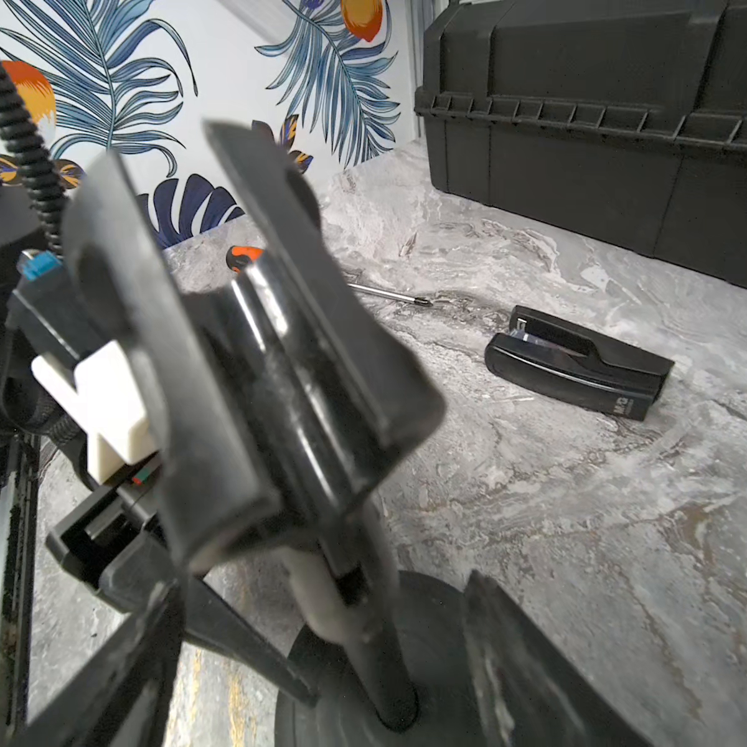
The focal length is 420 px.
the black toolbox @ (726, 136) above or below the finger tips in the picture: above
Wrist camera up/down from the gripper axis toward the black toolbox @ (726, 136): up
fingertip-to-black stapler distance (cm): 24
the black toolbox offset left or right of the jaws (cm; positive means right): +26
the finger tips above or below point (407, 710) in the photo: above
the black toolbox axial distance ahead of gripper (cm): 25
